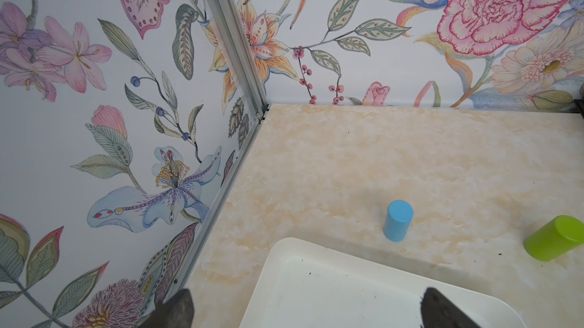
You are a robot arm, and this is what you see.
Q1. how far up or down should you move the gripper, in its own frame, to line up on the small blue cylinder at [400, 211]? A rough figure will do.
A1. Down: 8 centimeters.

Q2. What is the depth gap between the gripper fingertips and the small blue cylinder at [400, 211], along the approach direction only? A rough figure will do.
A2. 17 centimeters.

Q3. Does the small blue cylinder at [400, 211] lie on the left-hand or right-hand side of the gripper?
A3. Right.

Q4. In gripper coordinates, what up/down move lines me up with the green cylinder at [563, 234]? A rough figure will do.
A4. Down: 8 centimeters.

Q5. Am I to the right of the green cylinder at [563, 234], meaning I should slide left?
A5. No.

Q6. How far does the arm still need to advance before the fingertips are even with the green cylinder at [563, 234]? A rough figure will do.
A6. 13 centimeters.

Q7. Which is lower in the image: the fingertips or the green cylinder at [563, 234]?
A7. The fingertips.

